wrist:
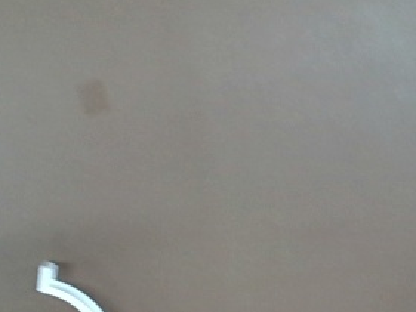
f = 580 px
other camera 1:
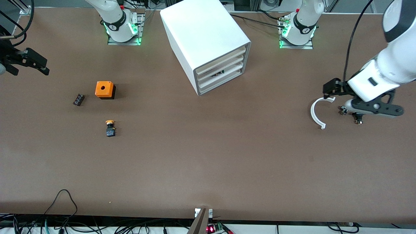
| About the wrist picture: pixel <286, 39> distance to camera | 549 mm. |
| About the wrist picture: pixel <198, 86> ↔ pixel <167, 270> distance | 180 mm. |
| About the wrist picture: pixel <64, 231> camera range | 559 mm. |
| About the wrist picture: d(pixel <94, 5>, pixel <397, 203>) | 342 mm. |
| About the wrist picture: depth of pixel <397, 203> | 555 mm. |
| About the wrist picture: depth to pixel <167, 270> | 560 mm. |
